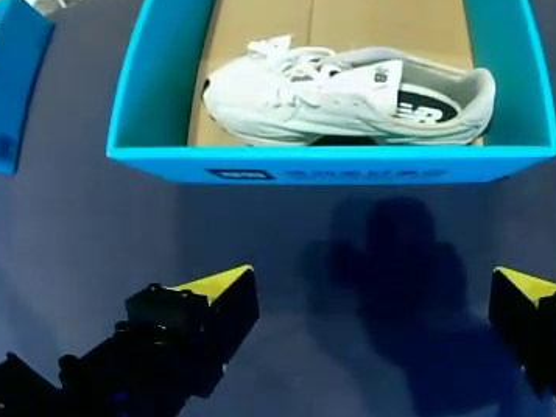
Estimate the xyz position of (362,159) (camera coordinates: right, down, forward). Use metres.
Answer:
(0.057, -0.033, 0.216)

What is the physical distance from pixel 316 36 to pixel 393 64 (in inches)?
6.39

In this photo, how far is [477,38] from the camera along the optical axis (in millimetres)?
299

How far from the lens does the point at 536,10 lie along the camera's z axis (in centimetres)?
30.3

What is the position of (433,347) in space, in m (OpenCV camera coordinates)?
(0.162, 0.166, 0.320)

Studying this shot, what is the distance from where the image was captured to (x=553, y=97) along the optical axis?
298 mm

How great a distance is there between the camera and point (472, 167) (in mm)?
229

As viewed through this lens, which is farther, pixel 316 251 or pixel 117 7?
pixel 117 7

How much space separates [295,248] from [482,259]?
0.688ft

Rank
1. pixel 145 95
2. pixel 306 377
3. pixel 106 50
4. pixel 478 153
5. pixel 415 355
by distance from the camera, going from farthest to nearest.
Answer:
pixel 106 50, pixel 306 377, pixel 415 355, pixel 145 95, pixel 478 153

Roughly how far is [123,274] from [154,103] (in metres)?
0.229

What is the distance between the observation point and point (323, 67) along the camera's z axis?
0.266 metres

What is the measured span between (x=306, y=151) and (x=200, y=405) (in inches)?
14.40

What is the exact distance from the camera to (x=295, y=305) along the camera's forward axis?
1.165 ft

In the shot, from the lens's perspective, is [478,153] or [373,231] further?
[373,231]

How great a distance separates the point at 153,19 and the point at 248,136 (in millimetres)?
159

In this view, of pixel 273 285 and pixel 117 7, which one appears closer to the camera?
pixel 273 285

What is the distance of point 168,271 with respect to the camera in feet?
1.279

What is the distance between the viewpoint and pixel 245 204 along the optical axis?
0.373 m

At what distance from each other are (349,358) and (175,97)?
1.145 feet

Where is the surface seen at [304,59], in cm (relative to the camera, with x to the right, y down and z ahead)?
(1.9, -13.2, 27.3)

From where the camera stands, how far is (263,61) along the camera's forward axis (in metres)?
0.291

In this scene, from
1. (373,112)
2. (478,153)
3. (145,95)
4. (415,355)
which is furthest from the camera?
(415,355)
